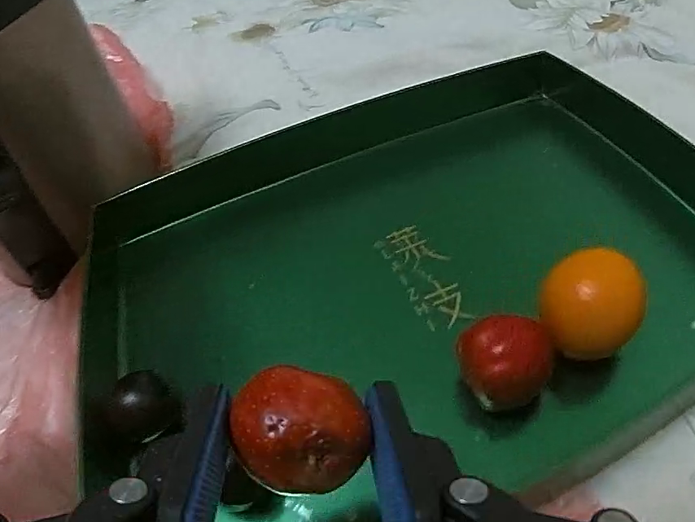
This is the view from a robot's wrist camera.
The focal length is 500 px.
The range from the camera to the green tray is 9.6 inches.
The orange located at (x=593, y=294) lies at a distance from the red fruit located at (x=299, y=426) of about 4.3 inches.
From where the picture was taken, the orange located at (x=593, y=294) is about 5.7 inches away.
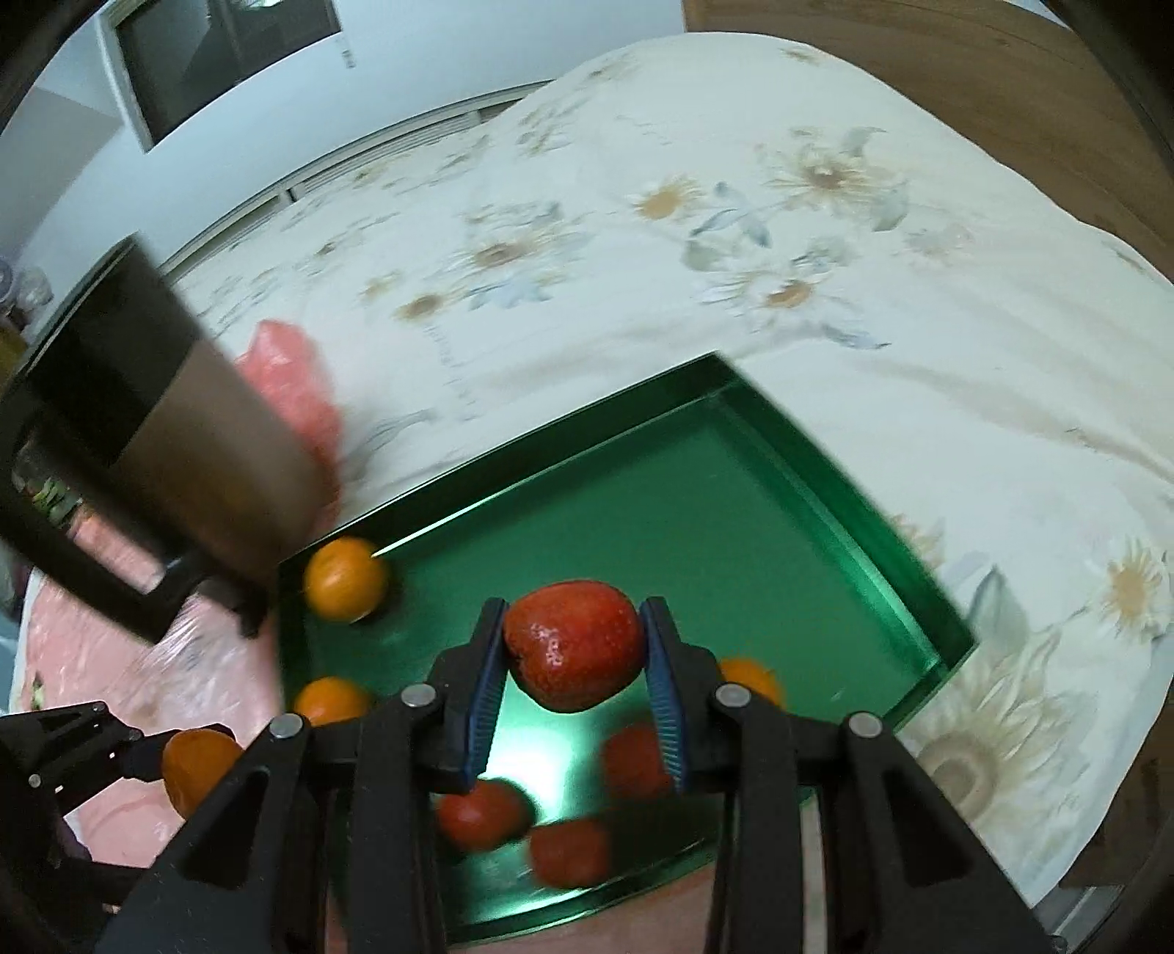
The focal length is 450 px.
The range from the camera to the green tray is 9.4 inches.
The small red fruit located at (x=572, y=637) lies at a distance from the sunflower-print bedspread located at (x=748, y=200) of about 18.4 inches.
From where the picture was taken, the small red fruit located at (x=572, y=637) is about 3.8 inches away.
